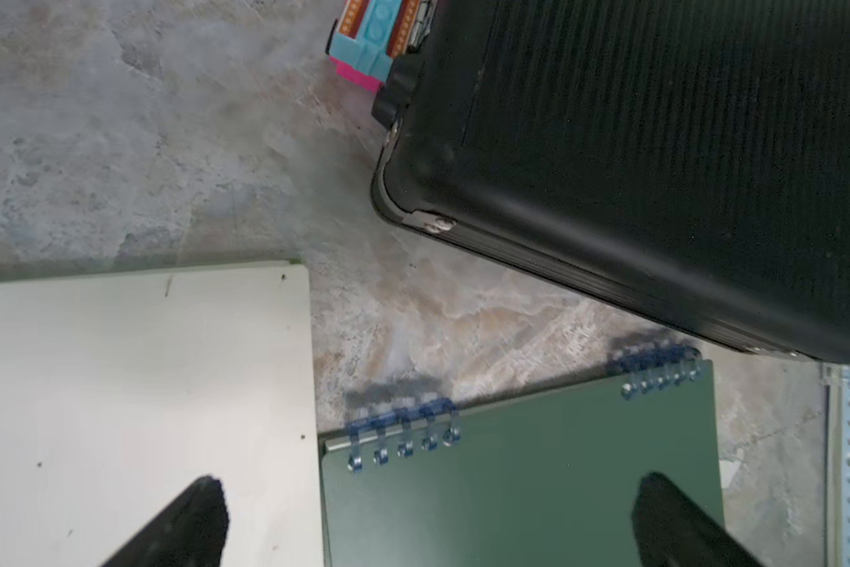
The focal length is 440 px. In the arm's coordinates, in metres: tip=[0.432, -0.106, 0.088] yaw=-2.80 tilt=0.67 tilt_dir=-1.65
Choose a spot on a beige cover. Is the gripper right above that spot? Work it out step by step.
Beige cover: pixel (45, 418)
Going straight down, the gripper lands at: (367, 407)
Gap right in the picture: about -0.101 m
Gap up in the picture: about 0.004 m
Picture right, in the arm's axes = (cos(yaw), sin(yaw)) = (cos(-2.80), sin(-2.80)) = (-0.942, -0.335)
Picture up, in the arm's axes = (-sin(yaw), cos(yaw)) = (0.335, -0.942)
Move = gap right * picture right + gap up * picture up = -0.101 * (-0.942, -0.335) + 0.004 * (0.335, -0.942) = (0.096, 0.030) m
Target = tip + move = (0.432, -0.106) + (0.096, 0.030) = (0.528, -0.076) m
Distance to move = sqrt(0.096^2 + 0.030^2) = 0.101 m
Lined up (within 0.02 m)? 0.101 >= 0.02, so no
